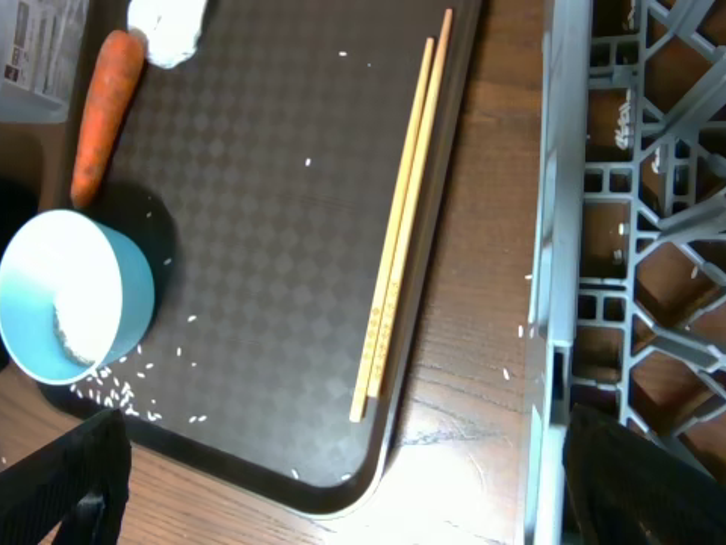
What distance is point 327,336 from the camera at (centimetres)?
31.6 centimetres.
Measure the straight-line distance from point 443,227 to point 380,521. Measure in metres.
0.187 metres.
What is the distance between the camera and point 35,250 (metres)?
0.354 metres.
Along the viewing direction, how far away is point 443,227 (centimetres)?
29.9 centimetres.
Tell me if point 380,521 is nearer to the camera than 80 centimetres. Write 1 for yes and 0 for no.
1
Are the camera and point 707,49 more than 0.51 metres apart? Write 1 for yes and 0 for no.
0
